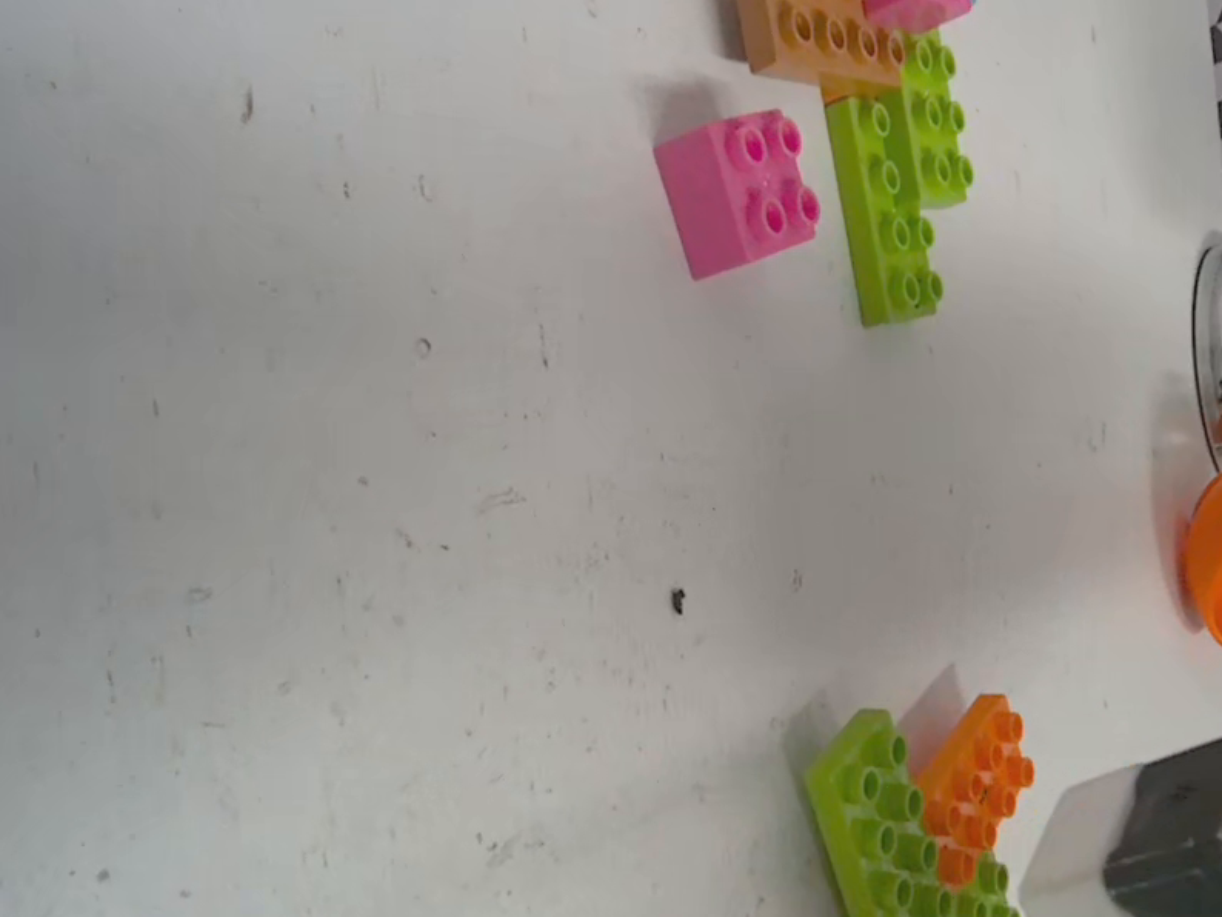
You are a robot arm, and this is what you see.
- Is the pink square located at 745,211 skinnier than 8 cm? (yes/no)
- yes
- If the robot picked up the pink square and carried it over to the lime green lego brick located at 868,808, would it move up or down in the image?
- down
